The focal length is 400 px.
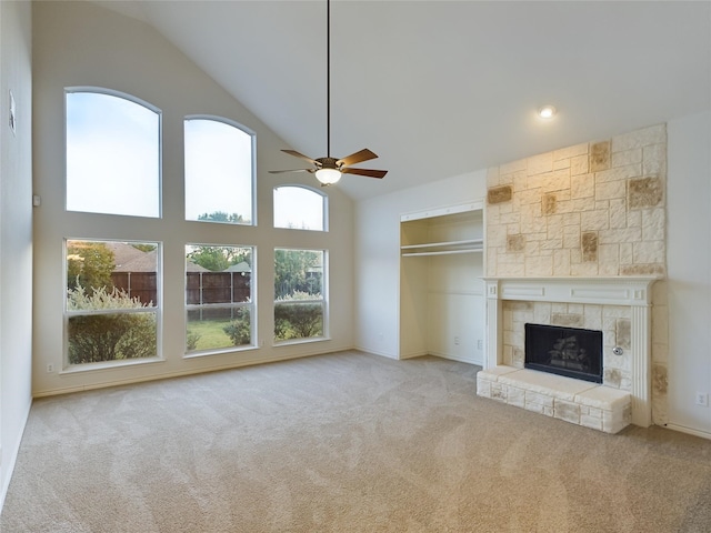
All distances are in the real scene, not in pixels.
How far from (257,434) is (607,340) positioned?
153 inches

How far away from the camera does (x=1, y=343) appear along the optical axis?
2871 millimetres

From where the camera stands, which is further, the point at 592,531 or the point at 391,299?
the point at 391,299

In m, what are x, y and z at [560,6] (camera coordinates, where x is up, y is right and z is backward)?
(2.16, 1.70, -3.29)

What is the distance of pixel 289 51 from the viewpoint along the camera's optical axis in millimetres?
4969

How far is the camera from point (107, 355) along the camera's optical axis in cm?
550

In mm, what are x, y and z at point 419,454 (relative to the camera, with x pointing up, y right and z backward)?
(-1585, 538, -3342)

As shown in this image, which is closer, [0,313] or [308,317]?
[0,313]

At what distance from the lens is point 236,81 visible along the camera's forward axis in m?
6.06

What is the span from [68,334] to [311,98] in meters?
4.54

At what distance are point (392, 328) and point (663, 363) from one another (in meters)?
3.92

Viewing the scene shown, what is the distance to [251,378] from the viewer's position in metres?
5.79

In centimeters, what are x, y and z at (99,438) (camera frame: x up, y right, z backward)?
(-160, -239, -371)

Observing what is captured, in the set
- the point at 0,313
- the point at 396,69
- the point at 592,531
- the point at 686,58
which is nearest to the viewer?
the point at 592,531

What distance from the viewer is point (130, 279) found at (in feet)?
18.5

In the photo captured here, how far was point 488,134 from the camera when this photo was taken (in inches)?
198

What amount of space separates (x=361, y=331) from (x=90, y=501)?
5.44 m

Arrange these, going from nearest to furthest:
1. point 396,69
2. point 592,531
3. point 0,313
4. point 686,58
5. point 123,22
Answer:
point 592,531 → point 0,313 → point 686,58 → point 396,69 → point 123,22

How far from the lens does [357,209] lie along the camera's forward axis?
25.9 feet

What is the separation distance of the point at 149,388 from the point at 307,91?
4547mm

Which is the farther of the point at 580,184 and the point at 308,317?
the point at 308,317

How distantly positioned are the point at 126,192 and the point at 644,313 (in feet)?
21.5

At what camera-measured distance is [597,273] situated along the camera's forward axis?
4492 mm
